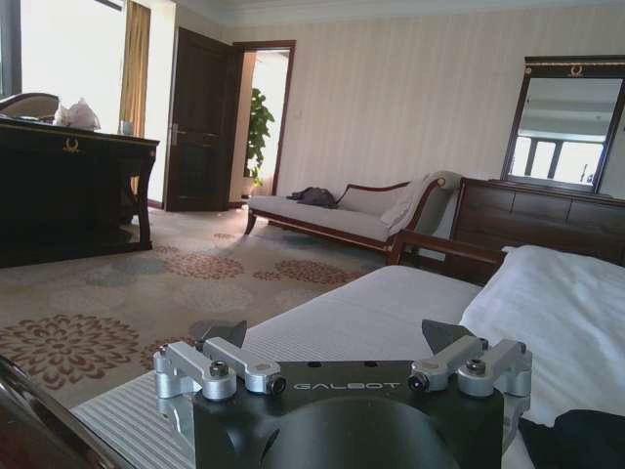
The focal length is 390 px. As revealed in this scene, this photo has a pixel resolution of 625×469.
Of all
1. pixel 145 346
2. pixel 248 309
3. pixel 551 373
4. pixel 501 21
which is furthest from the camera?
pixel 501 21

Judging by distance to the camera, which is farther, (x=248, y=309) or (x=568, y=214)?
(x=568, y=214)

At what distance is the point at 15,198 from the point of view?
7.611ft

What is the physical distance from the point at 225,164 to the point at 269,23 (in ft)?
5.618

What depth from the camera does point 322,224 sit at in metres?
3.427

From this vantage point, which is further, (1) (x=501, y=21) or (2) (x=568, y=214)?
(1) (x=501, y=21)

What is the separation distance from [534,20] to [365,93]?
1.517 meters

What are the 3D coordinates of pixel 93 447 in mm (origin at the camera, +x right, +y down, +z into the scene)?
(-196, 184, 339)

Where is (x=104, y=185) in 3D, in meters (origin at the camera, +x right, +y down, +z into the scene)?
(-1.560, -0.409, 2.853)

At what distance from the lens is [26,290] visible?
1899 millimetres

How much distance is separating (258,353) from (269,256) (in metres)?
2.444

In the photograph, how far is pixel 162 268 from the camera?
8.365 feet

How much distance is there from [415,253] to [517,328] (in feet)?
9.950

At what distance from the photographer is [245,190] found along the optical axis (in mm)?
5699

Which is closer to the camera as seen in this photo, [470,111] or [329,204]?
[470,111]

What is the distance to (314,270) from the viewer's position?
3002mm

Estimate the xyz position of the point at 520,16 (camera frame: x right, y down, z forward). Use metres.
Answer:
(1.690, -1.835, 3.133)

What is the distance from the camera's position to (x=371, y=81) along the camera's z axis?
3837 millimetres

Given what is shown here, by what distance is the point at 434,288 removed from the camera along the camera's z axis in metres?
1.408

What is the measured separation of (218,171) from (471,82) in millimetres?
3043

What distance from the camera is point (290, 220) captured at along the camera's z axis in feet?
11.845

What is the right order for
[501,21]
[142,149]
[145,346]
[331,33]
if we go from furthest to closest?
1. [331,33]
2. [501,21]
3. [142,149]
4. [145,346]

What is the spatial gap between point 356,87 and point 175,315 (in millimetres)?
3013
